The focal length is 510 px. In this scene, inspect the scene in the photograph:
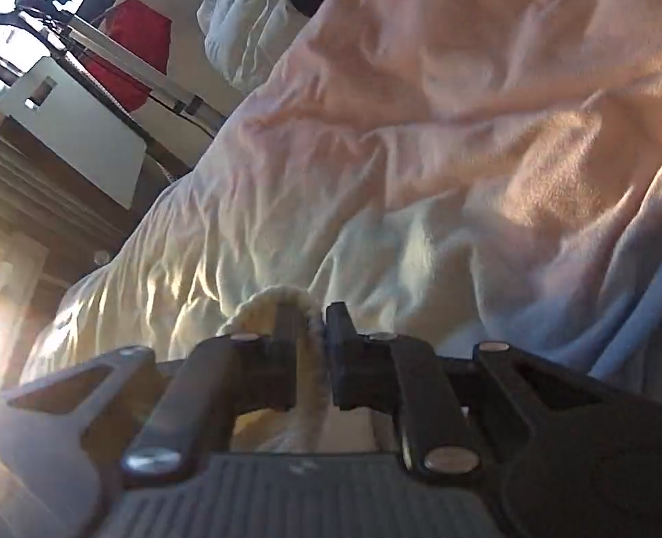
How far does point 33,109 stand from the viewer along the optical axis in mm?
871

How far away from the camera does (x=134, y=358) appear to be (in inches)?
3.38

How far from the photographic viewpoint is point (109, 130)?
1.09 meters

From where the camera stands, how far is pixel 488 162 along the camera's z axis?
0.23m

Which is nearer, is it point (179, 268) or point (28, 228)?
point (179, 268)

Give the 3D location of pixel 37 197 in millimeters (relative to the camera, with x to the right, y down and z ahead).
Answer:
(-1132, -246, 1718)

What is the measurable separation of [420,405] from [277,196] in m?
0.29

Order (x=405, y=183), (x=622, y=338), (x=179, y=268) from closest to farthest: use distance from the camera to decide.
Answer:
(x=622, y=338), (x=405, y=183), (x=179, y=268)

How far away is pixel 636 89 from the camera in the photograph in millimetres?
178

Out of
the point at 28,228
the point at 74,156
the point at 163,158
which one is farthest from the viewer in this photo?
the point at 28,228

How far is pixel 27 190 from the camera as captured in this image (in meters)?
1.69

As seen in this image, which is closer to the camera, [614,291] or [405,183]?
[614,291]

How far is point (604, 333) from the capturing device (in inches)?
6.22

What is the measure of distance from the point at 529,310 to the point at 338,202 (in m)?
0.15

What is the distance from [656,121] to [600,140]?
0.03 meters

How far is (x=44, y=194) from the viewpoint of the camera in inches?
66.89

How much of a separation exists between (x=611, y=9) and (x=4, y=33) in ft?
6.47

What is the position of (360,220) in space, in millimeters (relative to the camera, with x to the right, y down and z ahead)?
(17, -28, 294)

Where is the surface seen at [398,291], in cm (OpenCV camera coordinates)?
(3.3, 1.1, 24.7)

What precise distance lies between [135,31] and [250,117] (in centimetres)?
112.5

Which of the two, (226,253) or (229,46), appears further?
(229,46)

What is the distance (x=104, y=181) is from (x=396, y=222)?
0.87m

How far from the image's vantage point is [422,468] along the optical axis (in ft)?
0.20
